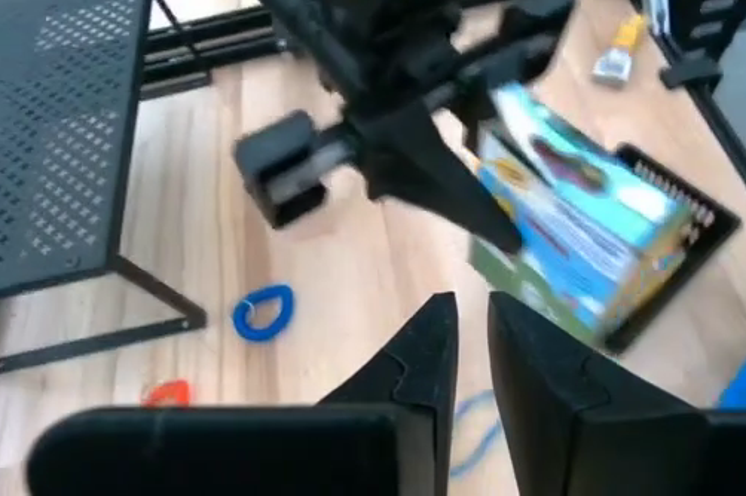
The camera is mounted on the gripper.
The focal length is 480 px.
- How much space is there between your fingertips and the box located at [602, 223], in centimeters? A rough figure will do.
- 7 centimeters.
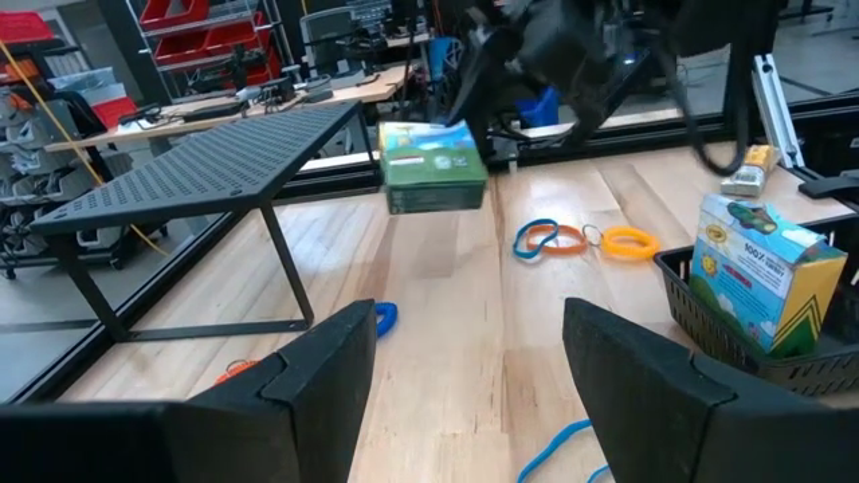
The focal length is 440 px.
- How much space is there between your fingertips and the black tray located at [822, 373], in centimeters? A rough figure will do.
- 25 centimeters.
